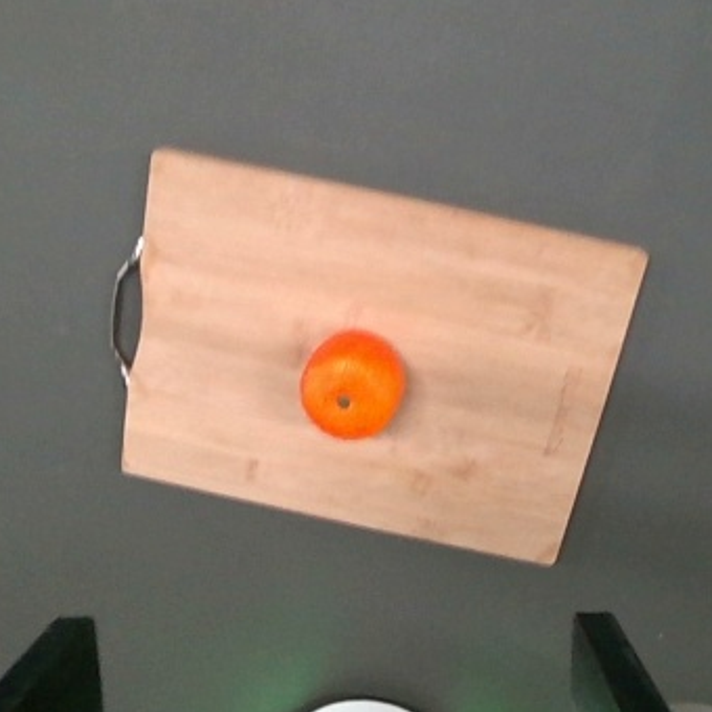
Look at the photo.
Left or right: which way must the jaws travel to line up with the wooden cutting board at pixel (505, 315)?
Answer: That's right.
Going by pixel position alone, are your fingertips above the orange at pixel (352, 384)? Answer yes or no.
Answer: No.
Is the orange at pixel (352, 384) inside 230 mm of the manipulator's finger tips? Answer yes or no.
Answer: no
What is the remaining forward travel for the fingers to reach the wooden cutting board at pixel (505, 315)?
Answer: Around 38.9 cm forward.
